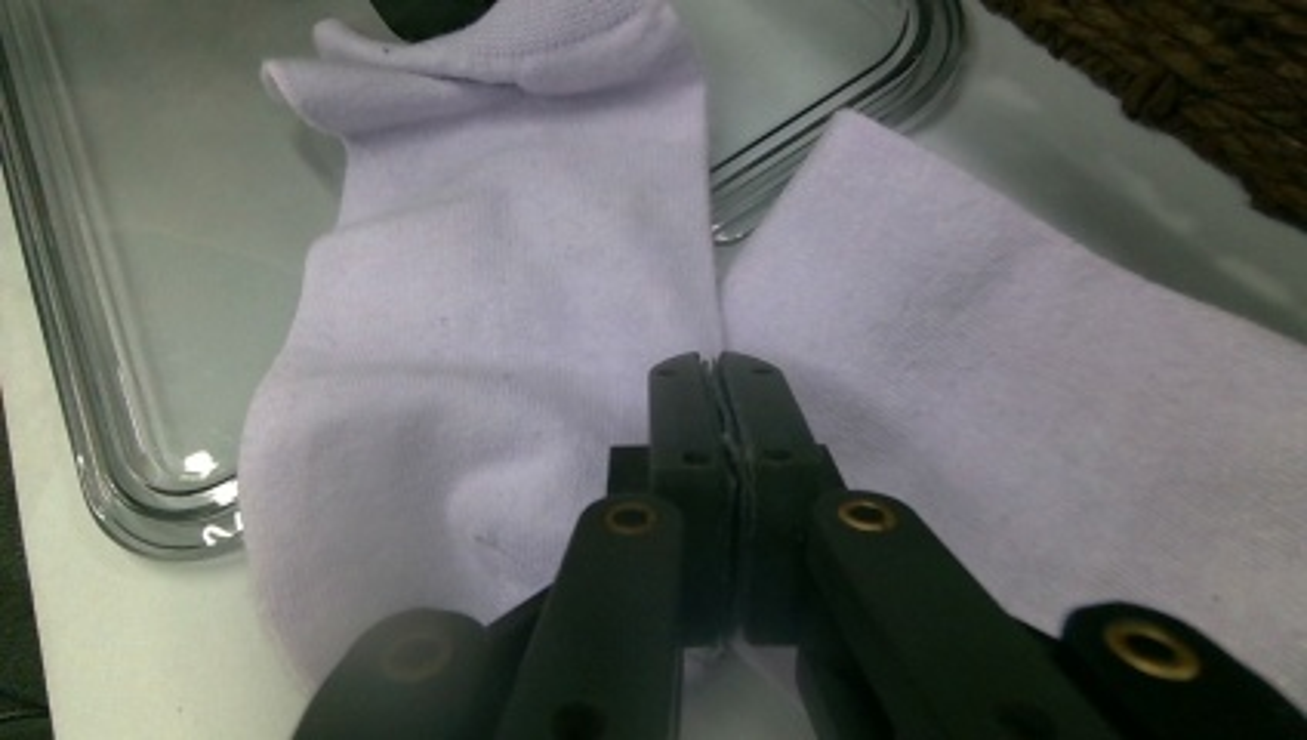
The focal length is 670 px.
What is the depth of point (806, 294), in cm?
9.8
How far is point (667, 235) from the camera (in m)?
0.109
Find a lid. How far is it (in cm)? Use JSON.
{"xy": [174, 180], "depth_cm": 16.2}
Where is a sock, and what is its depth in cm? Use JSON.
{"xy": [510, 285], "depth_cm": 11.0}
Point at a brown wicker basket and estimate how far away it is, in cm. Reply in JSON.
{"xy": [1200, 60], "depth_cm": 11.0}
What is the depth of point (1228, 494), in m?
0.080
